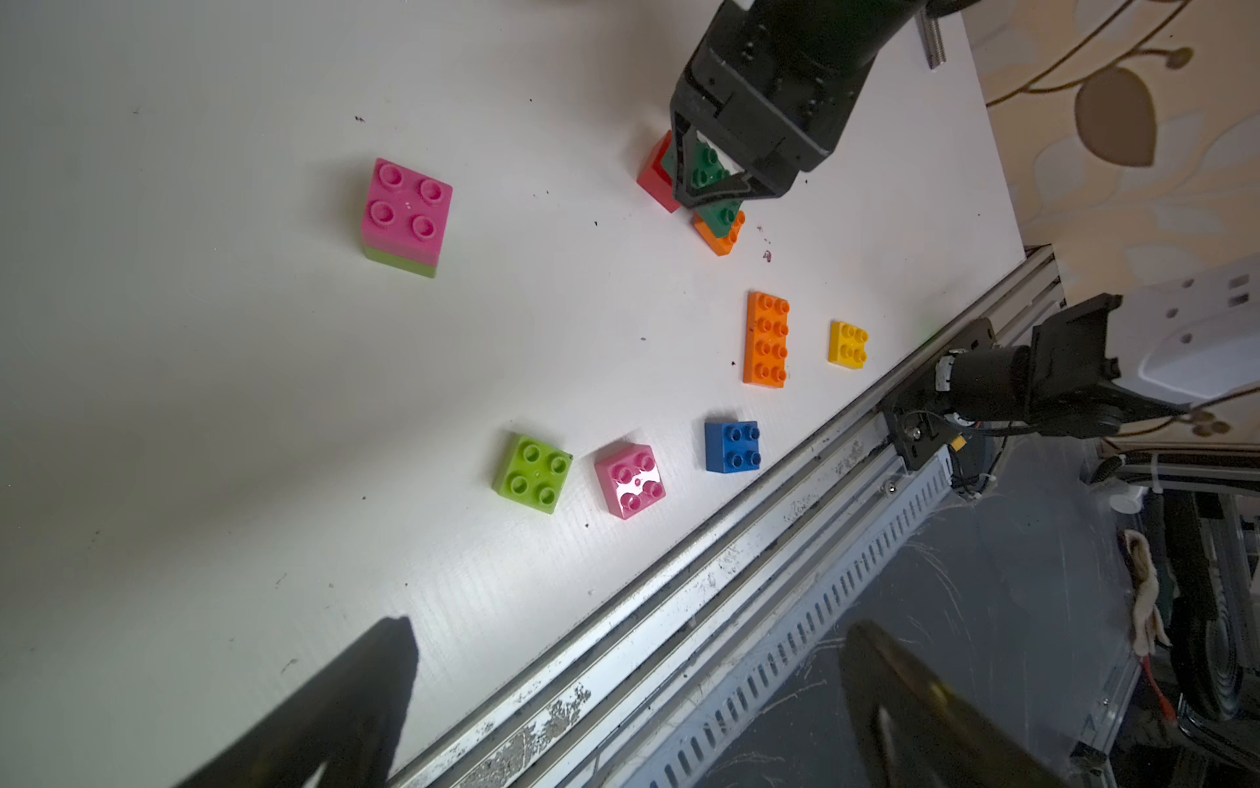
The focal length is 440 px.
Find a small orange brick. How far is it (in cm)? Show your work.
Pixel: (768, 310)
Endpoints: (764, 385), (770, 295)
Apparent span = √((770 - 764)² + (385 - 295)²) = 90 px
True span ≈ 6.2 cm
Depth = focal length · true span / apparent span = 440 · 6.2 / 90 = 30.3 cm
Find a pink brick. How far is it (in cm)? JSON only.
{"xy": [409, 198], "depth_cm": 19.2}
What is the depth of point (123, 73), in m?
0.180
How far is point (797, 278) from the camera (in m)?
0.349
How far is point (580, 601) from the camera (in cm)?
25.8
